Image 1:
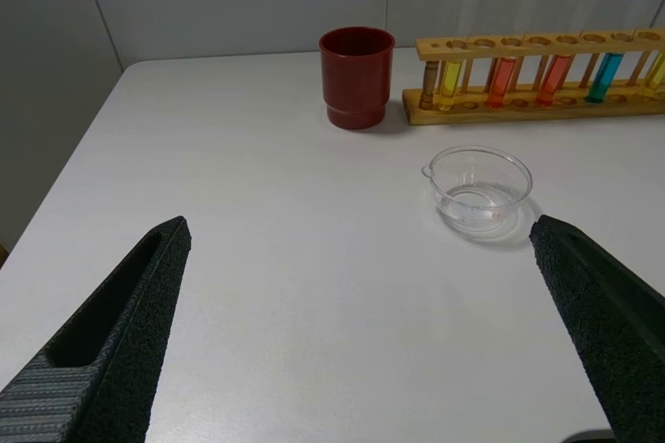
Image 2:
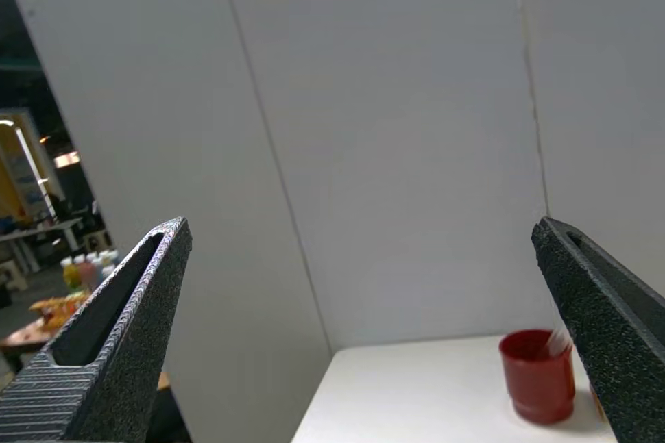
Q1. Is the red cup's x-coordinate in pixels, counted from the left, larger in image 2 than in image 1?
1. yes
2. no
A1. 1.

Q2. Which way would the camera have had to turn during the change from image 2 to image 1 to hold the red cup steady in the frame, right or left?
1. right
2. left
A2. 2.

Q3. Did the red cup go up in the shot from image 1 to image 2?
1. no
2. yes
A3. 1.

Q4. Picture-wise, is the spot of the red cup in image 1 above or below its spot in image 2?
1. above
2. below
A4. 1.

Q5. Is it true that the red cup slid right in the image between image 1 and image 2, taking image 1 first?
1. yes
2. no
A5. 1.

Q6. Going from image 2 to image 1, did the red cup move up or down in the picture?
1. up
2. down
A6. 1.

